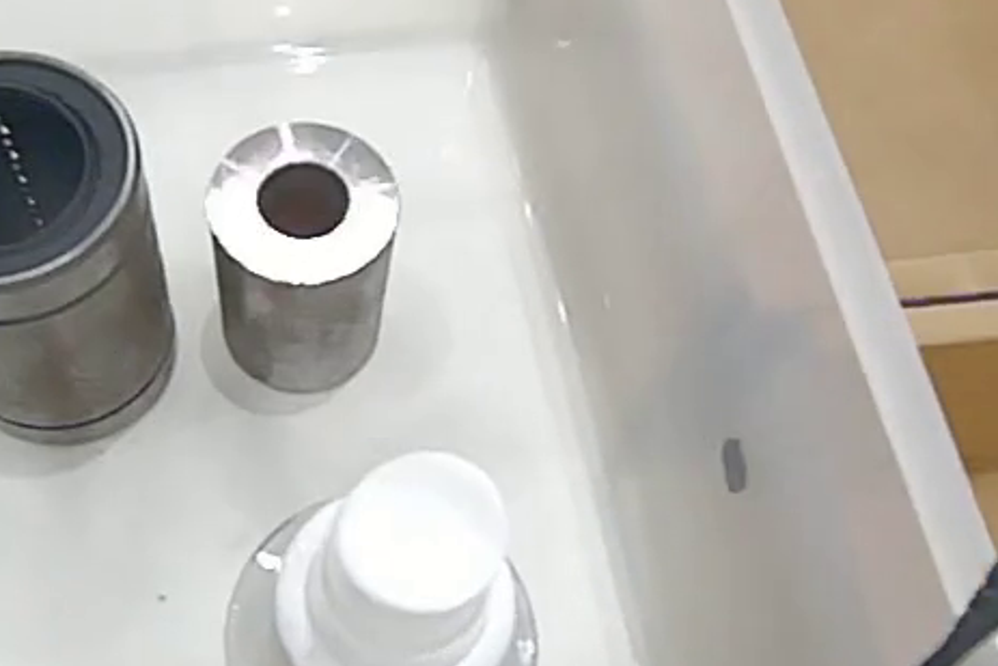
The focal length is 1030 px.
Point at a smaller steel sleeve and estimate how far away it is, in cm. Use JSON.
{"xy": [298, 253], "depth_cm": 19.9}
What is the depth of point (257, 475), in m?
0.237
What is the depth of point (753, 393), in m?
0.175
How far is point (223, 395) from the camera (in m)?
0.244
